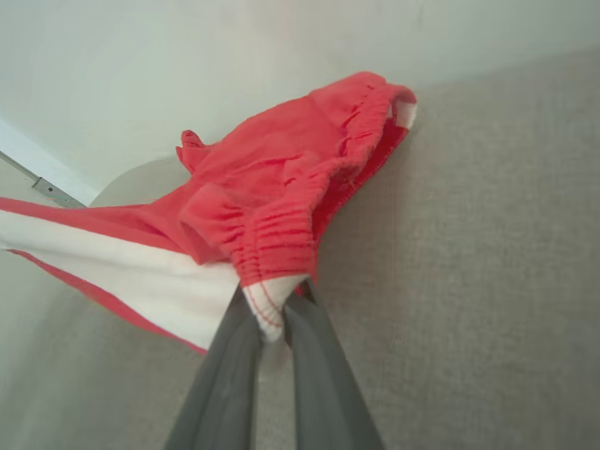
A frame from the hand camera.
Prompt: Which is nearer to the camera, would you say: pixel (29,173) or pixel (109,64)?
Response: Pixel (109,64)

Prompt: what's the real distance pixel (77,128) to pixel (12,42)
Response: Approx. 0.189 m

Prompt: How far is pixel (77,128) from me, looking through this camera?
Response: Approx. 0.705 m

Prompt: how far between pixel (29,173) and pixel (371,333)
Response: Approx. 1.242 m

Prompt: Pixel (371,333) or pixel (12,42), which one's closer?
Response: Pixel (371,333)

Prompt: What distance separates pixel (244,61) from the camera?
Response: Approx. 0.449 m

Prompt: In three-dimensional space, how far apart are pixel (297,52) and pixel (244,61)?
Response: Approx. 0.085 m

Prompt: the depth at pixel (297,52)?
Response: Approx. 0.414 m

